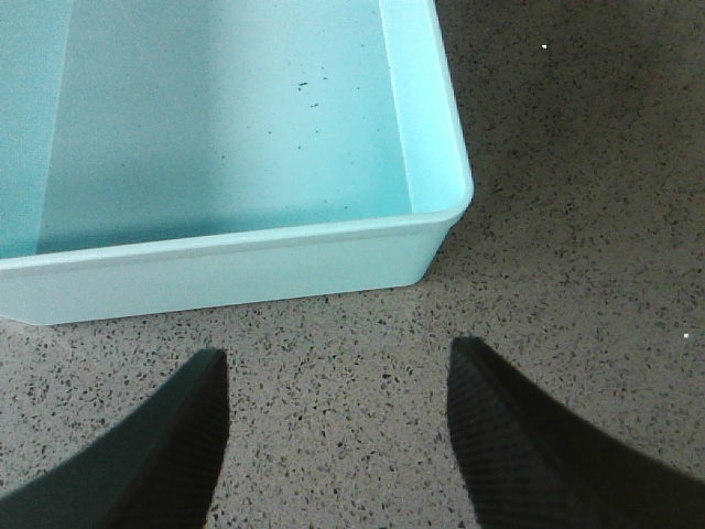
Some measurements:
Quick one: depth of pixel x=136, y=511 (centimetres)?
6.8 cm
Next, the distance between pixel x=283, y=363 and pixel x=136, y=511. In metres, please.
0.213 m
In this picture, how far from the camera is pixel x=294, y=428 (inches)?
10.5 in
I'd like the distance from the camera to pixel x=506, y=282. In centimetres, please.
28.9 cm
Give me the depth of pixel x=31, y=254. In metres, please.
0.311 m
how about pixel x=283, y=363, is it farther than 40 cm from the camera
no
